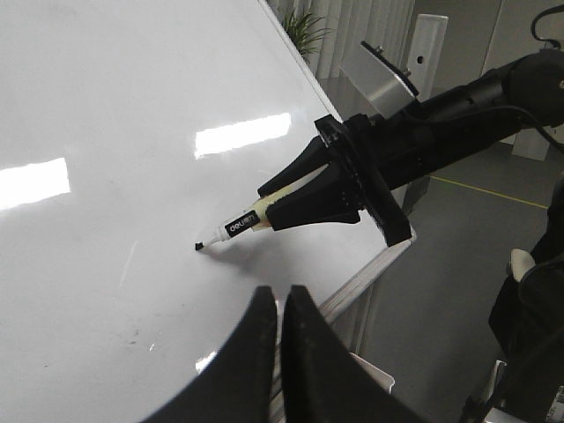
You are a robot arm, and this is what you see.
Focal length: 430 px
**Question:** how far between the surface at (404, 141) and the surface at (456, 267)
Use a full sentence.
**Answer:** The surface at (404, 141) and the surface at (456, 267) are 2.054 meters apart.

**Question:** Along the viewing direction, how far away is the surface at (126, 220)? Use a full sentence.
**Answer:** In camera coordinates, the surface at (126, 220) has a depth of 0.319 meters.

**Question:** Tell me the distance between the camera and the surface at (214, 129). Use a full sentence.
**Answer:** The estimated depth of the surface at (214, 129) from the camera is 0.437 meters.

**Question:** Need depth of the surface at (144, 127) from the camera. Use a full sentence.
**Answer:** The estimated depth of the surface at (144, 127) from the camera is 0.377 meters.

**Question:** From the camera, how far is the surface at (404, 141)? Use a full sentence.
**Answer:** From the viewpoint of this photo, the surface at (404, 141) is 0.344 meters away.

**Question:** I want the one farther from the camera, the surface at (456, 267) or the surface at (160, 300). Use a full sentence.
**Answer:** Between the surface at (456, 267) and the surface at (160, 300), the one lying at greater depth is the surface at (456, 267).

**Question:** depth from camera for the surface at (322, 94)
Use a full sentence.
**Answer:** The camera is separated from the surface at (322, 94) by 0.645 meters.

